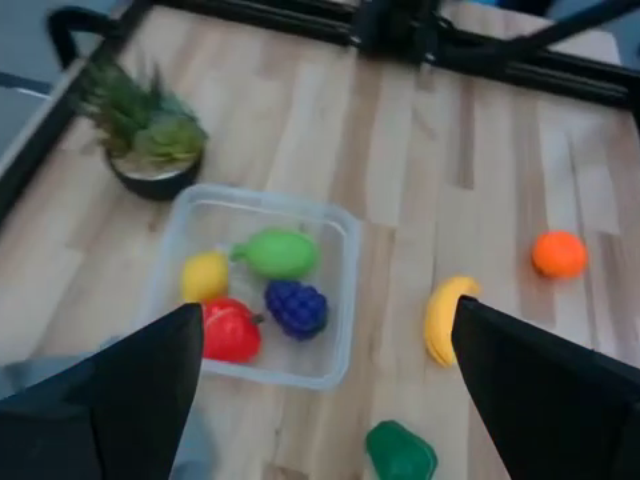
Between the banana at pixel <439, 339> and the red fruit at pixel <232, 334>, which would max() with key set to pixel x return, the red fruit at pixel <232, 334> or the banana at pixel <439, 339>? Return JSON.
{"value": "the banana"}
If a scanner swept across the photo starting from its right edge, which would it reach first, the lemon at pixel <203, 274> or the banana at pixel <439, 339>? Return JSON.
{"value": "the banana"}
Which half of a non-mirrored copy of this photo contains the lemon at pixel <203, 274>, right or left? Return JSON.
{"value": "left"}
